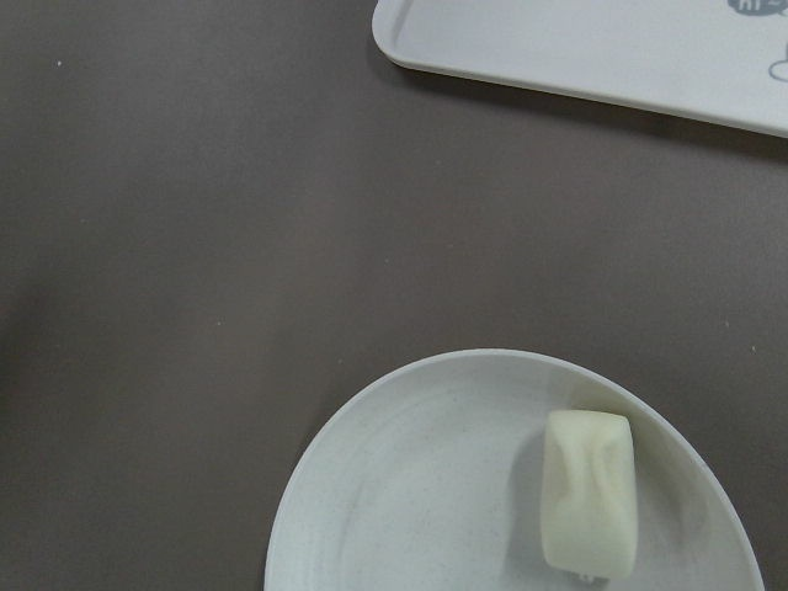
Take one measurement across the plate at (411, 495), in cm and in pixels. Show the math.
Real span ≈ 17.4 cm
Edge pixels: (294, 470), (709, 470)
Span in pixels = 709 - 294 = 415 px
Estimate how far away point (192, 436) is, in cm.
31.3
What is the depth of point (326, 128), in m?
0.35
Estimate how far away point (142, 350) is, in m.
0.34
